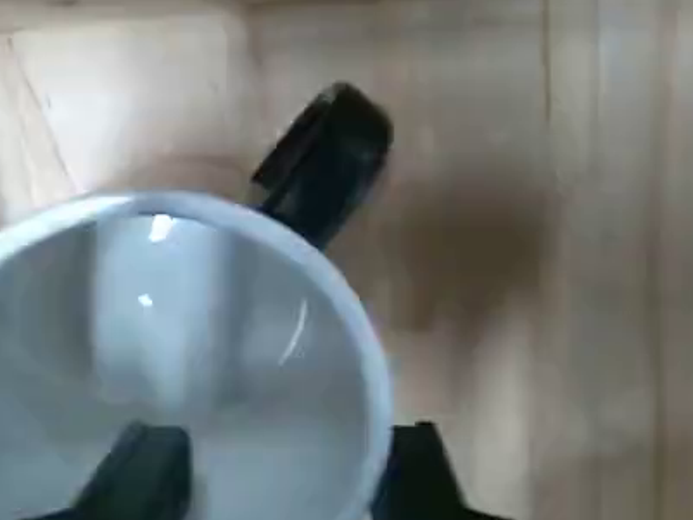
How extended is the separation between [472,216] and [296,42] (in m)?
0.08

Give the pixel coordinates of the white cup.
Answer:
[139, 398]

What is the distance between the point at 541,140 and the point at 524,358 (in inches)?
3.08

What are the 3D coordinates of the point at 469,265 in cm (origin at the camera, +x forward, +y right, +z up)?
(23.1, 4.2, -0.2)

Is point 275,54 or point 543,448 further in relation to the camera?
point 543,448

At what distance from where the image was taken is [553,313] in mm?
241

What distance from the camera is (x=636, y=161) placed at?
229 mm

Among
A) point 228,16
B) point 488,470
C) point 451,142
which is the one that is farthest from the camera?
point 488,470

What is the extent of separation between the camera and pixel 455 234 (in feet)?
0.74

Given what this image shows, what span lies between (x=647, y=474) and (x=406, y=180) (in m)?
0.15

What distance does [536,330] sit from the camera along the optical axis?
242mm

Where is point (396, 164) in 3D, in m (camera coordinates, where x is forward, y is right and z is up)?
(0.217, 0.016, 0.031)

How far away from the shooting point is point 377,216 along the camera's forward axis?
0.22 metres

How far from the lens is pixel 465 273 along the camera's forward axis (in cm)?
23.2

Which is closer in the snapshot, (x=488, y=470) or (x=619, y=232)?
(x=619, y=232)

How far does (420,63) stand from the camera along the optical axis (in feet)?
0.69

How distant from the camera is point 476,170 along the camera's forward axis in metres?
0.22
